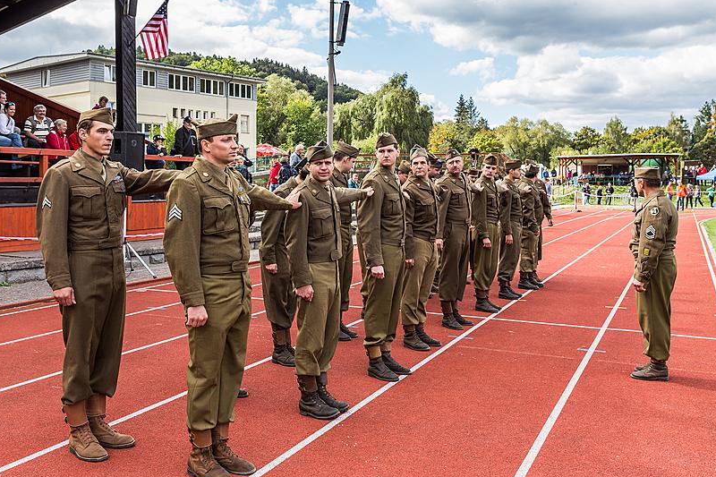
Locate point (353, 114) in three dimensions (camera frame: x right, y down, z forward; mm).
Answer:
(-348, -10690, 58524)

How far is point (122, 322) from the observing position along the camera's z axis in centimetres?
469

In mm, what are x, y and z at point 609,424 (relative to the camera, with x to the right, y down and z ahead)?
(1977, 1466, 5388)

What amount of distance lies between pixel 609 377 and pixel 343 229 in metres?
3.33

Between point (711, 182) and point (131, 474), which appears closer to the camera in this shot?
point (131, 474)

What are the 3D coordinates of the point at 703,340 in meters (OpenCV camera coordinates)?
(4.24, 1.25, 8.43)

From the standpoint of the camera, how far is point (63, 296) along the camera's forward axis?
13.9 ft

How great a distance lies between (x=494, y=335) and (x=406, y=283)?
65.1 inches

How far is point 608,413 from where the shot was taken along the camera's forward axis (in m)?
5.65

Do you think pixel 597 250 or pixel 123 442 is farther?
pixel 597 250

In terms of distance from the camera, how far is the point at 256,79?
58.9m

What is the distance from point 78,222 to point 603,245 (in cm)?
1762

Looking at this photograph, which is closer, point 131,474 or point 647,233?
point 131,474

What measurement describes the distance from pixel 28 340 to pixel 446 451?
5188mm

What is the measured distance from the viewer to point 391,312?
21.5 ft

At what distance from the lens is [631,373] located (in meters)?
6.85

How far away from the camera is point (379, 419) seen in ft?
17.6

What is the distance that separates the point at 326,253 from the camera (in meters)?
5.53

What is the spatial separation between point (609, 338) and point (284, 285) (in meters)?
4.17

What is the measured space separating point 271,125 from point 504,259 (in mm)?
70364

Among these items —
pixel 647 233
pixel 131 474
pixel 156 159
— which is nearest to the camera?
pixel 131 474

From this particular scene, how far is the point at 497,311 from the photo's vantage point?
9.91 m

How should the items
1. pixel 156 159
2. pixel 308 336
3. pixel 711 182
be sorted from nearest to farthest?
pixel 308 336 < pixel 156 159 < pixel 711 182
